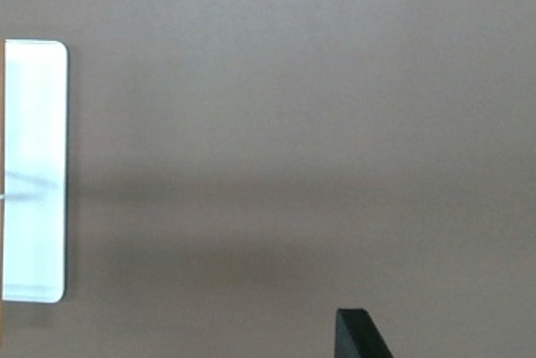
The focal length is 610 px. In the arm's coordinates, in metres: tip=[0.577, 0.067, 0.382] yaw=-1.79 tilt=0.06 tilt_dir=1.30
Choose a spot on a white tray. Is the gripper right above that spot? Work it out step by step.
White tray: pixel (26, 179)
Spot straight below the gripper: (209, 121)
Gap right in the image ~ -0.167 m
Gap up in the image ~ -0.050 m
Image right, in the arm's axes = (cos(yaw), sin(yaw)) = (cos(-1.79), sin(-1.79)) = (-0.217, -0.976)
Image up, in the arm's axes = (-sin(yaw), cos(yaw)) = (0.976, -0.217)
Move = gap right * image right + gap up * image up = -0.167 * (-0.217, -0.976) + (-0.050) * (0.976, -0.217) = (-0.013, 0.174) m
Goal = tip + move = (0.577, 0.067) + (-0.013, 0.174) = (0.564, 0.241) m
Distance to move = sqrt((-0.013)**2 + 0.174**2) = 0.174 m
Lined up (within 0.02 m)? 0.174 >= 0.02, so no
